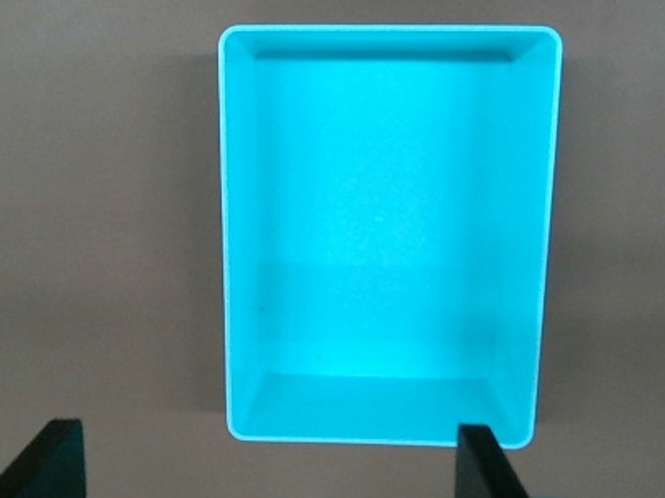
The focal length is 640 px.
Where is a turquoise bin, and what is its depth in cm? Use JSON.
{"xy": [388, 150], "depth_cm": 55.5}
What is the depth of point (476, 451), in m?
0.13
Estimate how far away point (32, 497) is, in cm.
12.2
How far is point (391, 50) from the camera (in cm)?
54.0
